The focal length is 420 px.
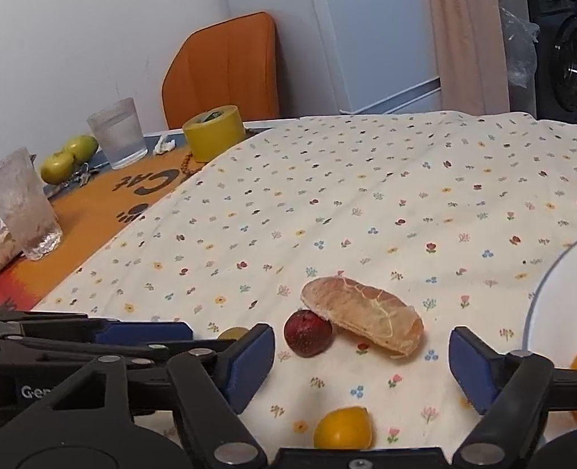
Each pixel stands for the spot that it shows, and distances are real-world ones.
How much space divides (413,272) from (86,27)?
1.26 m

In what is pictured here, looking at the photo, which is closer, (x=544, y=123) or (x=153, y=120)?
(x=544, y=123)

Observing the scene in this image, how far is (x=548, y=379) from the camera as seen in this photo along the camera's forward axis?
73 millimetres

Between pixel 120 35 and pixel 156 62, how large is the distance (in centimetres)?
15.7

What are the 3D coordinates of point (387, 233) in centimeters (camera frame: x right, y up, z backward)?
(7.1, 0.0, -29.7)

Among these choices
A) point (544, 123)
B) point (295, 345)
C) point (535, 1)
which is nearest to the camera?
point (295, 345)

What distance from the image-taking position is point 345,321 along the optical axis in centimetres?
20.2

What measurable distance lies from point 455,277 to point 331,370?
0.10m

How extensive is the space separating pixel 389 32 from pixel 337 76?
0.19 metres

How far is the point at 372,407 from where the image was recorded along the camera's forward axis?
0.610ft

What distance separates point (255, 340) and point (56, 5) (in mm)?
1334

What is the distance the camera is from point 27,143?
109.0 cm

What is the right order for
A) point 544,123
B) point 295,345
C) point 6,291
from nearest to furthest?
1. point 295,345
2. point 544,123
3. point 6,291

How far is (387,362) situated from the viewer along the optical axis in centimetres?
20.5

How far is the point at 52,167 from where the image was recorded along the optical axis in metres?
0.71

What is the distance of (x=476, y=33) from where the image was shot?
1.02m

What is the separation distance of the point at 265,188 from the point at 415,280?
20.7cm

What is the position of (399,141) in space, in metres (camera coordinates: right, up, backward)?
(0.115, 0.098, -0.424)

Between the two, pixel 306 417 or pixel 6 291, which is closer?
pixel 306 417

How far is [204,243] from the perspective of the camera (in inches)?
14.22

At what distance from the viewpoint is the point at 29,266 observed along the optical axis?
0.46m

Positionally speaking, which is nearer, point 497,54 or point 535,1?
point 497,54

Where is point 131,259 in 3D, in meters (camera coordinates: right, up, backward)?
(-0.148, -0.023, -0.375)
